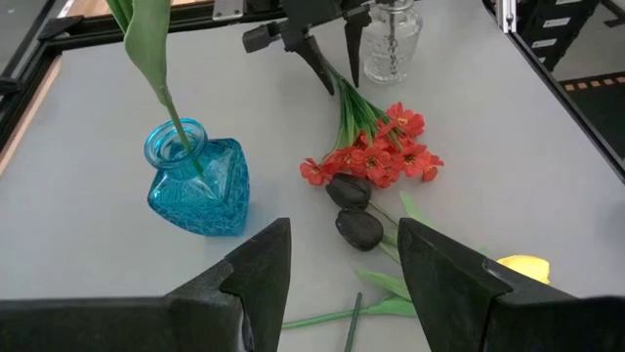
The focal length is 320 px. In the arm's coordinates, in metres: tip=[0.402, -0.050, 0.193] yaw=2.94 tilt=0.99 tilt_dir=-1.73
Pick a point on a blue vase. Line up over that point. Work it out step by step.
Blue vase: at (198, 183)
Spot straight below the gripper: (344, 340)
Error right in the picture ≈ -0.107 m
Error up in the picture ≈ 0.093 m
Picture right, in the arm's axes = (cos(yaw), sin(yaw)) = (cos(2.94), sin(2.94)) = (-0.980, 0.200)
Picture up, in the arm's axes = (-sin(yaw), cos(yaw)) = (-0.200, -0.980)
Move = error right * picture right + error up * picture up = -0.107 * (-0.980, 0.200) + 0.093 * (-0.200, -0.980) = (0.086, -0.113) m
New position = tip + move = (0.402, -0.050) + (0.086, -0.113) = (0.488, -0.163) m
Length of the move = sqrt(0.086^2 + (-0.113)^2) = 0.142 m
Lined up already (within 0.02 m)? 0.142 >= 0.02, so no
